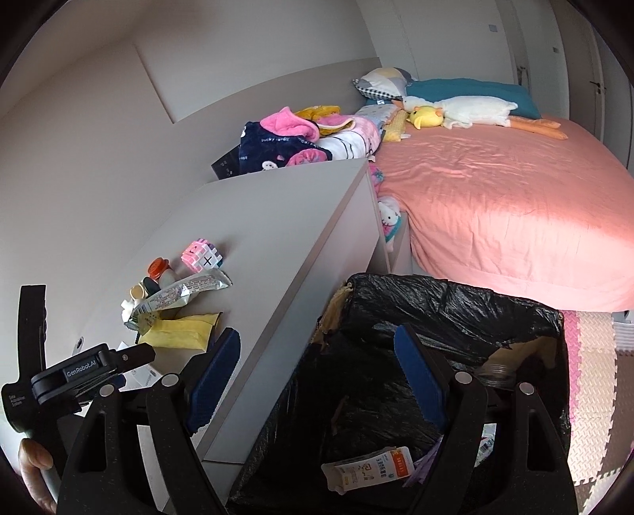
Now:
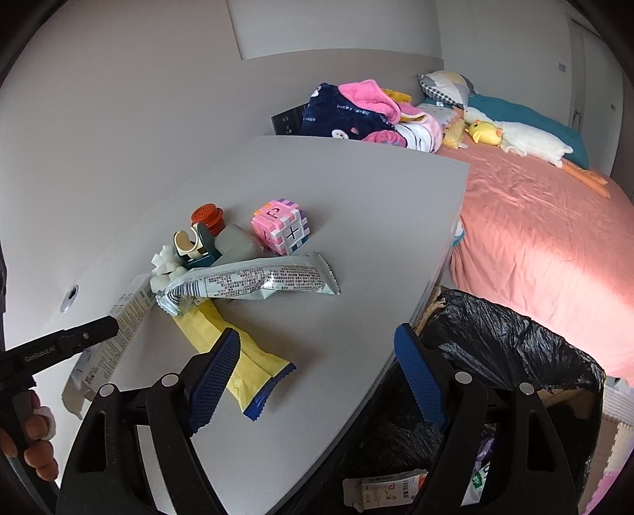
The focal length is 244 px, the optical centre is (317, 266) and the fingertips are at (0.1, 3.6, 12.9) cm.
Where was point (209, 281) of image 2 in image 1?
[150, 301]
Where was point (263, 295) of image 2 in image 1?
[184, 301]
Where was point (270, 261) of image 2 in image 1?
[184, 280]
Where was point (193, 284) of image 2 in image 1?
[142, 306]
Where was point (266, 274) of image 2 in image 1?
[181, 286]
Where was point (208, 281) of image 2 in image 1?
[149, 301]
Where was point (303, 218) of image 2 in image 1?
[212, 249]
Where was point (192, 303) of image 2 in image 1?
[146, 321]
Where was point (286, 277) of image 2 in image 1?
[193, 285]
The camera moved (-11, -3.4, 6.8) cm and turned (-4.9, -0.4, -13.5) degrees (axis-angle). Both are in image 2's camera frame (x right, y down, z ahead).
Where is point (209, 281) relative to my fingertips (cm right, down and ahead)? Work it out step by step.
Same point in image 1: (150, 301)
Lens distortion: too large to triangulate
Estimated depth ≈ 15.5 cm
Right of the camera ≈ -7.4 cm
Down from the camera ≈ 1.0 cm
Offset = (right, down, depth) − fingertips = (-7.4, 1.0, 15.5) − (0.1, 3.6, 12.9) = (-7.5, -2.6, 2.6) cm
Between the fingers? no
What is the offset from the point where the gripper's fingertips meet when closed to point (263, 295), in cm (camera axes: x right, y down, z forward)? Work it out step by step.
Same point in image 1: (184, 301)
Lens distortion: too large to triangulate
Estimated depth ≈ 18.6 cm
Right of the camera = (x − centre x) × depth / focal length = (263 − 317) × 18.6 / 244 = -4.1 cm
Down from the camera = (y − centre y) × depth / focal length = (295 − 266) × 18.6 / 244 = 2.2 cm
Offset = (right, down, depth) − fingertips = (-4.1, 2.2, 18.6) − (0.1, 3.6, 12.9) = (-4.2, -1.4, 5.7) cm
Between the fingers? no
